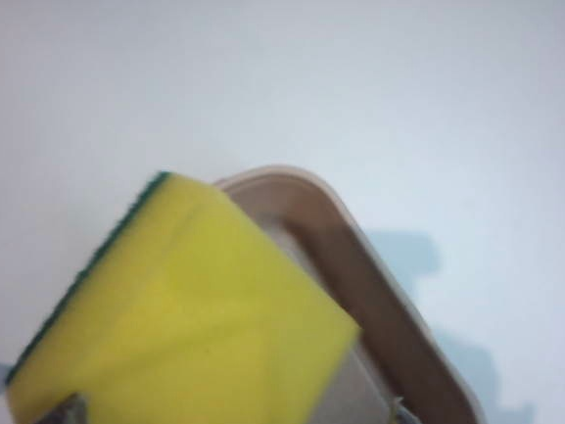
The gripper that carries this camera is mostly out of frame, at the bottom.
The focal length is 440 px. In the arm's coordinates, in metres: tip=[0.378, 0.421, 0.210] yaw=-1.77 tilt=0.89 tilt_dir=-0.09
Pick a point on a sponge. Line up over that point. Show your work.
Sponge: pixel (200, 345)
Spot straight below the gripper: (303, 397)
Error right in the picture ≈ -0.017 m
Error up in the picture ≈ 0.016 m
Picture right, in the arm's axes = (cos(yaw), sin(yaw)) = (cos(-1.77), sin(-1.77)) = (-0.198, -0.980)
Picture up, in the arm's axes = (-sin(yaw), cos(yaw)) = (0.980, -0.198)
Move = error right × picture right + error up × picture up = -0.017 × (-0.198, -0.980) + 0.016 × (0.980, -0.198) = (0.019, 0.013) m
Goal = tip + move = (0.378, 0.421) + (0.019, 0.013) = (0.397, 0.434) m
Distance to move = √(0.019² + 0.013²) = 0.023 m
Lined up already (within 0.02 m)? 0.023 ≥ 0.02, so no
